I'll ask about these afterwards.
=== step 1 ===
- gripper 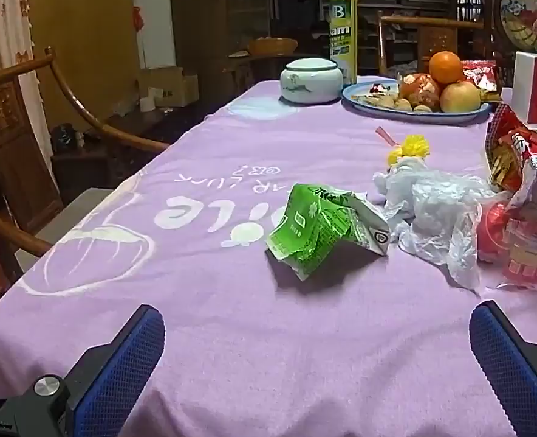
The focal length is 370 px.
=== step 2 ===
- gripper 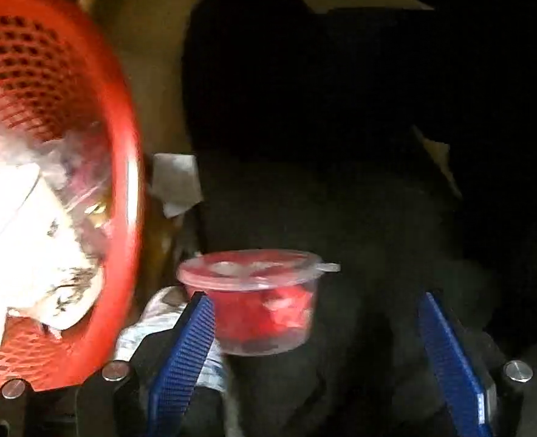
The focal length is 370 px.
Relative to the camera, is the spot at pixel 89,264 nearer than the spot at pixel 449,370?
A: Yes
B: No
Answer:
B
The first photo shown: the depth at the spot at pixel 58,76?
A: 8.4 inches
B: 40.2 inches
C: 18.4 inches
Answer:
B
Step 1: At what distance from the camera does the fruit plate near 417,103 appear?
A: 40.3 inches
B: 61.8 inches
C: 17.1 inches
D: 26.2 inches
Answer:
D
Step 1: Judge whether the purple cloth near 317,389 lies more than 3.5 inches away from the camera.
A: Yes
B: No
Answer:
A
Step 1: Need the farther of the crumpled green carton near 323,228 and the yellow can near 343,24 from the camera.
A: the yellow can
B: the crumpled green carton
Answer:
A
